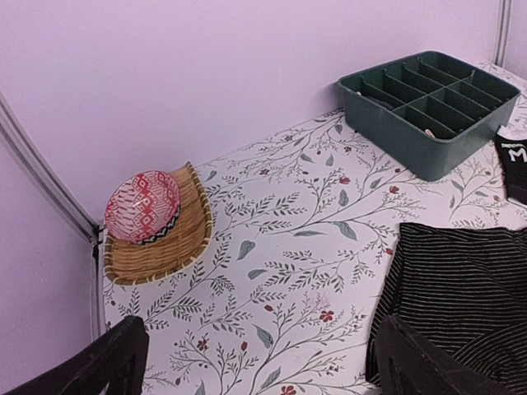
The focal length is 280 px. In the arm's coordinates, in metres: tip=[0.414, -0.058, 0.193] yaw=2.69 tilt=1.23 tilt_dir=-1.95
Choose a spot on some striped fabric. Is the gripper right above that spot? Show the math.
Striped fabric: pixel (456, 281)
Where the gripper would land: (302, 383)
Offset right in the picture ≈ 0.184 m
Offset up in the picture ≈ 0.077 m
Picture right, in the arm's axes = (cos(yaw), sin(yaw)) = (cos(2.69), sin(2.69)) = (-0.900, 0.436)
Picture up, in the arm's axes = (-sin(yaw), cos(yaw)) = (-0.436, -0.900)
Move = offset right × picture right + offset up × picture up = 0.184 × (-0.900, 0.436) + 0.077 × (-0.436, -0.900) = (-0.199, 0.011) m
Target = tip + move = (0.414, -0.058) + (-0.199, 0.011) = (0.215, -0.047) m
Length of the move = √((-0.199)² + 0.011²) = 0.199 m
Lined up (within 0.02 m)? 0.199 ≥ 0.02, so no
